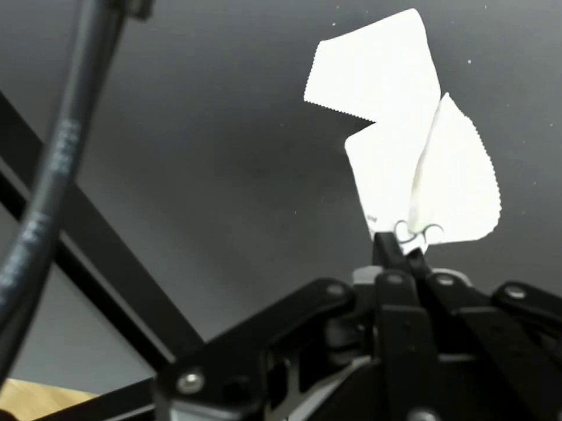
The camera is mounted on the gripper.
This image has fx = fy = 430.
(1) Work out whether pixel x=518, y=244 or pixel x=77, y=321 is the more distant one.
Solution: Pixel x=77, y=321.
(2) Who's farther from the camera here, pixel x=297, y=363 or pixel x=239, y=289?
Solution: Pixel x=239, y=289.
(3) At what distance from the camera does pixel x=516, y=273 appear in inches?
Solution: 17.6 in.
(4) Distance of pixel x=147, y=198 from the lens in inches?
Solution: 17.2 in.
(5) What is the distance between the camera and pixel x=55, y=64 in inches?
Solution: 15.2 in.
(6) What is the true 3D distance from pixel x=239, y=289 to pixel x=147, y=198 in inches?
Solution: 5.4 in.
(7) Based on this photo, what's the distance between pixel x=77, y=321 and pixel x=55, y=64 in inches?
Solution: 11.0 in.
